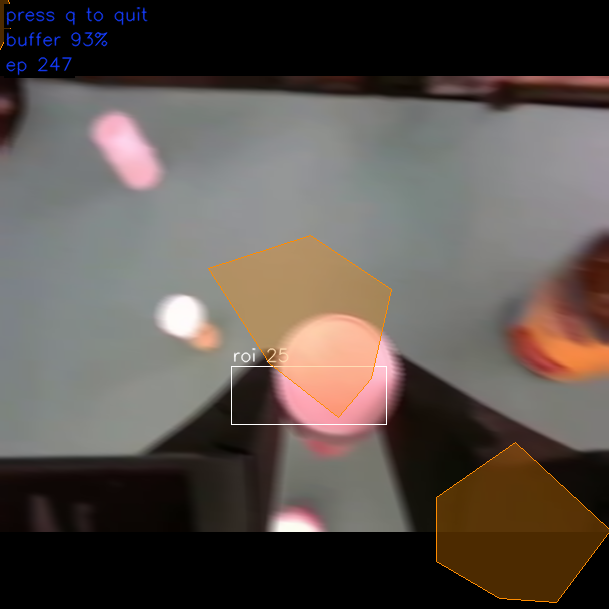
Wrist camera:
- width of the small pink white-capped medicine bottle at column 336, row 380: 2.7 cm.
